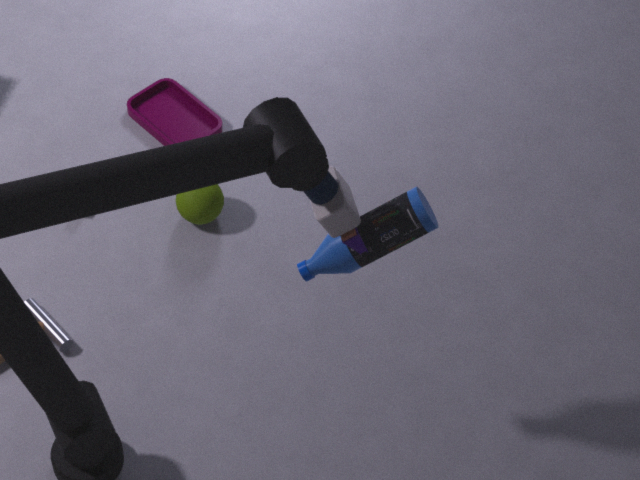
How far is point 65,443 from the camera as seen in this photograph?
2024 mm

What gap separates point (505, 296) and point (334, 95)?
551mm

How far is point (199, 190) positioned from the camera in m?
2.415

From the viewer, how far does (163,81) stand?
265.9 centimetres

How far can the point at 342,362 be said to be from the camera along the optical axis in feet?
7.518

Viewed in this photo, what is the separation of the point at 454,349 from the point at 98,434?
0.618 metres

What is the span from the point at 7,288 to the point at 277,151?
15.12 inches

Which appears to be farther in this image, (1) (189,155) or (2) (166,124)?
(2) (166,124)

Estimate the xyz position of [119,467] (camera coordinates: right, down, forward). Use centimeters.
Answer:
(-30.5, 34.7, 213.9)

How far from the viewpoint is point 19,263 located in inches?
94.60

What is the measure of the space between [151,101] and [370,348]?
0.684m

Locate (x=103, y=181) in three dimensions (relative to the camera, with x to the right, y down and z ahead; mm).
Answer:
(-264, -71, 1711)

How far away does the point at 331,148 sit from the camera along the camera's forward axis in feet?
8.488

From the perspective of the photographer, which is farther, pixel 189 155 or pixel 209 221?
pixel 209 221

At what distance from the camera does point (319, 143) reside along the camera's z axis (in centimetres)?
183.9

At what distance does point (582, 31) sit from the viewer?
2802 millimetres

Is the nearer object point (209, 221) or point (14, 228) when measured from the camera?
point (14, 228)
